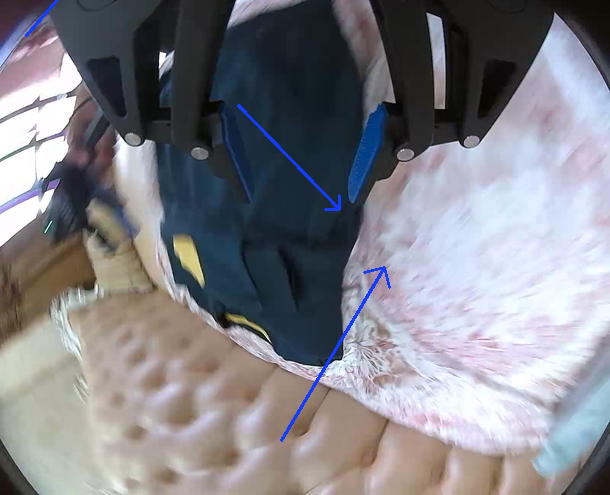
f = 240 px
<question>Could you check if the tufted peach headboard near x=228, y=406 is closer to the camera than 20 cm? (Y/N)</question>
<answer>N</answer>
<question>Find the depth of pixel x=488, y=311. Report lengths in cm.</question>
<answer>Around 14.0 cm</answer>
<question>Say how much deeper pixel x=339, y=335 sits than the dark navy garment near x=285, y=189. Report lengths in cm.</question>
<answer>Around 5.3 cm</answer>
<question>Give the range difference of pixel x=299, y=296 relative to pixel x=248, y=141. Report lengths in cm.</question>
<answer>Around 4.3 cm</answer>
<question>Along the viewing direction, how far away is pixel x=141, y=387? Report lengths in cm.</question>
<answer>Around 43.5 cm</answer>
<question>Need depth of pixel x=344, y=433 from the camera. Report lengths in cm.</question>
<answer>Around 32.8 cm</answer>
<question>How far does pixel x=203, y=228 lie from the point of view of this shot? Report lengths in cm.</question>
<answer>Around 28.9 cm</answer>
